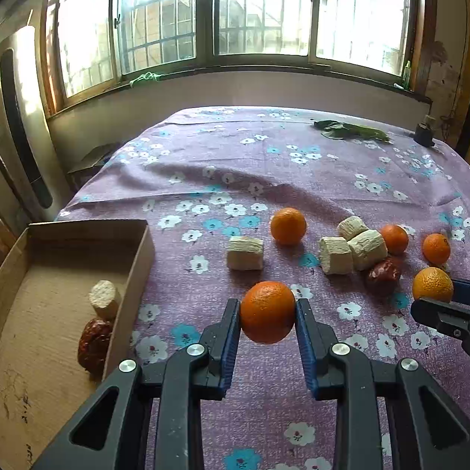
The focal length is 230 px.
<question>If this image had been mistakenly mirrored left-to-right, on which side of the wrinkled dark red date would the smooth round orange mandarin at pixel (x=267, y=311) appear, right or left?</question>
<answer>Left.</answer>
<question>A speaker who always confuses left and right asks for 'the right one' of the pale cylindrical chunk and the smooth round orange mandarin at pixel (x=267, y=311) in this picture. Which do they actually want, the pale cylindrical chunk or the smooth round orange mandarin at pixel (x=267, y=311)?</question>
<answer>The pale cylindrical chunk.</answer>
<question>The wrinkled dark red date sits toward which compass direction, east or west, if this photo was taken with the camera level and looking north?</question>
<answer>West.</answer>
